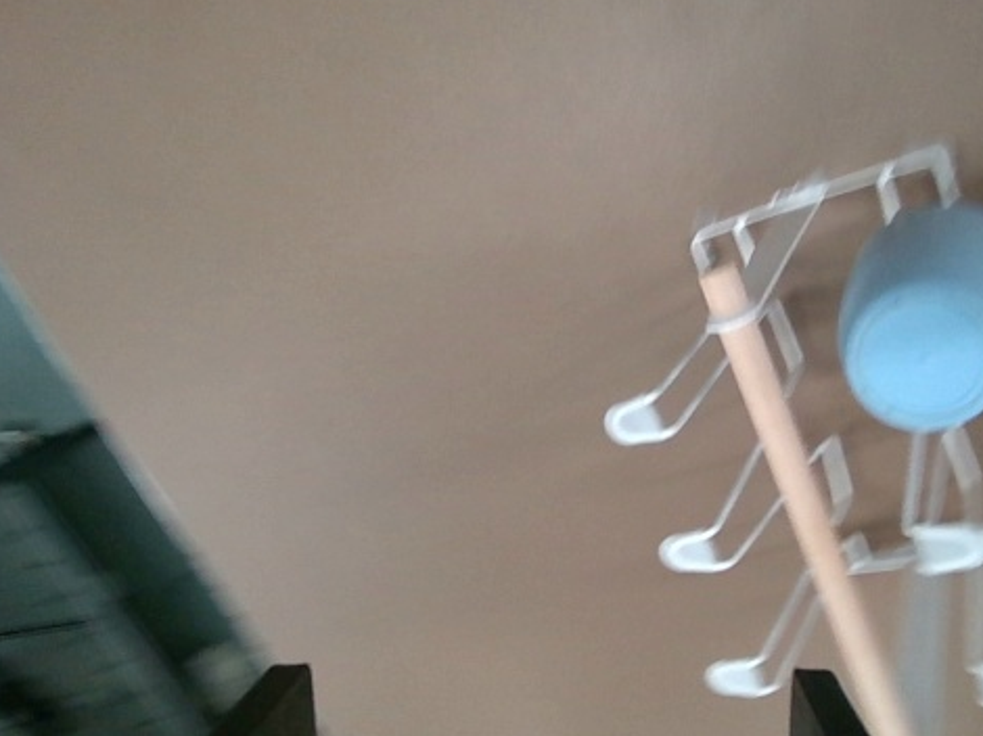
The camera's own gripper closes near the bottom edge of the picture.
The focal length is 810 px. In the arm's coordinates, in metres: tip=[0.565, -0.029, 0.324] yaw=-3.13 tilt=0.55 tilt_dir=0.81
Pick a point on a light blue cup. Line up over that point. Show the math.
Light blue cup: pixel (938, 316)
Spot straight below the gripper: (740, 401)
Error right in the image ~ 0.060 m
Error up in the image ~ 0.037 m
Image right, in the arm's axes = (cos(yaw), sin(yaw)) = (cos(-3.13), sin(-3.13)) = (-1.000, -0.012)
Image up, in the arm's axes = (-sin(yaw), cos(yaw)) = (0.012, -1.000)
Move = error right * image right + error up * image up = 0.060 * (-1.000, -0.012) + 0.037 * (0.012, -1.000) = (-0.060, -0.038) m
Target = tip + move = (0.565, -0.029) + (-0.060, -0.038) = (0.505, -0.067) m
Length of the move = sqrt((-0.060)**2 + (-0.038)**2) = 0.071 m
Already lined up (within 0.02 m)? 0.071 >= 0.02, so no
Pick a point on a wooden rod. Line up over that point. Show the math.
Wooden rod: pixel (724, 287)
Spot straight below the gripper: (740, 401)
Error right in the image ~ -0.007 m
Error up in the image ~ 0.043 m
Image right, in the arm's axes = (cos(yaw), sin(yaw)) = (cos(-3.13), sin(-3.13)) = (-1.000, -0.012)
Image up, in the arm's axes = (-sin(yaw), cos(yaw)) = (0.012, -1.000)
Move = error right * image right + error up * image up = -0.007 * (-1.000, -0.012) + 0.043 * (0.012, -1.000) = (0.008, -0.043) m
Target = tip + move = (0.565, -0.029) + (0.008, -0.043) = (0.573, -0.072) m
Length of the move = sqrt(0.008**2 + (-0.043)**2) = 0.044 m
Already lined up (within 0.02 m)? 0.044 >= 0.02, so no
